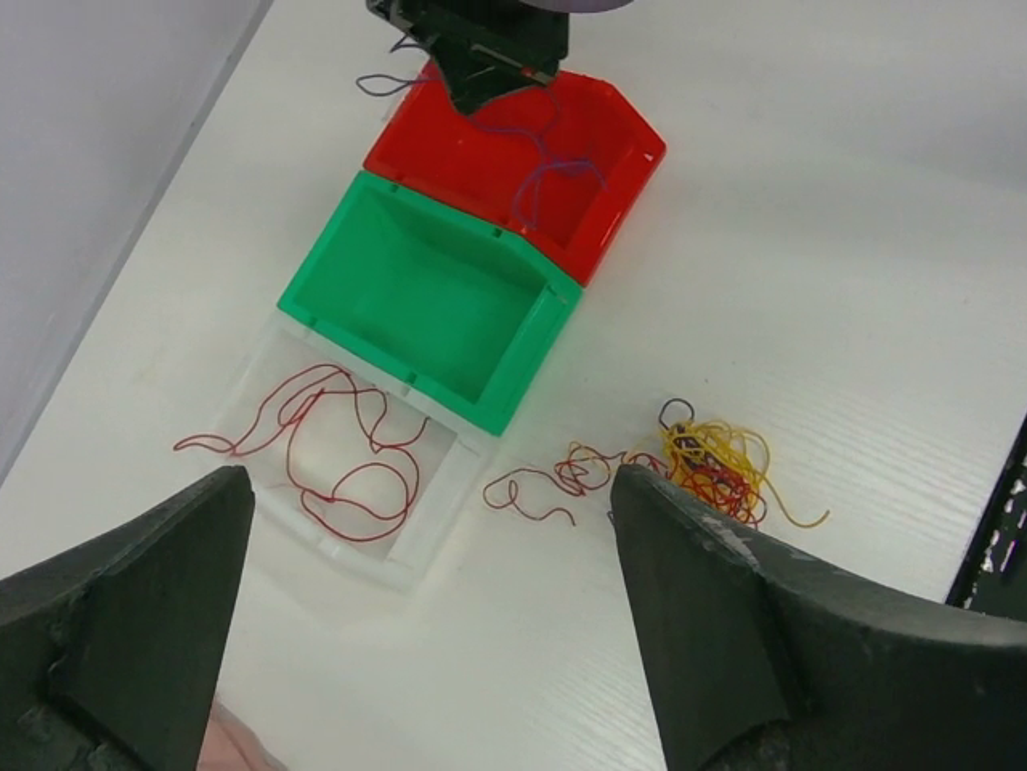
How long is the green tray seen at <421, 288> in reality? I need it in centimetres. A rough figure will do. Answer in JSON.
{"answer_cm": 18}
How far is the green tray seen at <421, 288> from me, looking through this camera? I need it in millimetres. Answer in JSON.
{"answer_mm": 557}
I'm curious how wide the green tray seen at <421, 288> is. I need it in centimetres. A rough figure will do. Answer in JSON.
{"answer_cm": 12}
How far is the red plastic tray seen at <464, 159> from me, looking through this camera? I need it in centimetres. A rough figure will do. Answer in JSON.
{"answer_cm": 57}
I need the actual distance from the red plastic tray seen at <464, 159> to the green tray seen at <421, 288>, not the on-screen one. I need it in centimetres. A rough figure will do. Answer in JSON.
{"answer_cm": 11}
